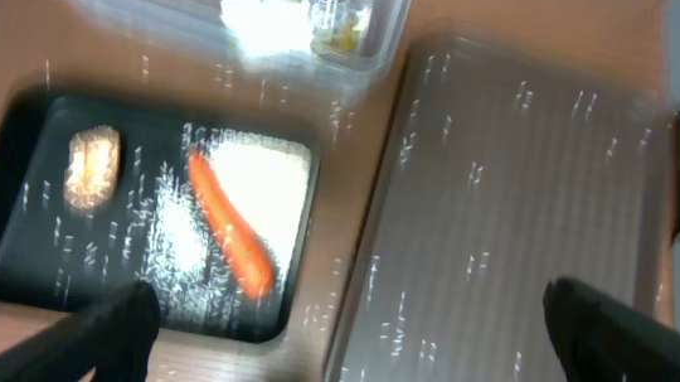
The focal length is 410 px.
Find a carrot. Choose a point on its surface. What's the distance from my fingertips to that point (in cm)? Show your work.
Where the fingertips would meet: at (348, 300), depth ≈ 9.5 cm
Carrot: at (237, 238), depth ≈ 35.7 cm
Forward = object depth - fingertip depth = 35.7 - 9.5 = 26.2 cm
Right of the fingertips ≈ -10.0 cm
Down from the fingertips ≈ 3.9 cm
Distance = √(forward² + right² + down²) = √(26.2² + (-10.0)² + 3.9²) = 28.3 cm
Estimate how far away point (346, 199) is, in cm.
40.2
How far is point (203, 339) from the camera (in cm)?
35.4
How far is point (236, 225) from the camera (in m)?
0.36
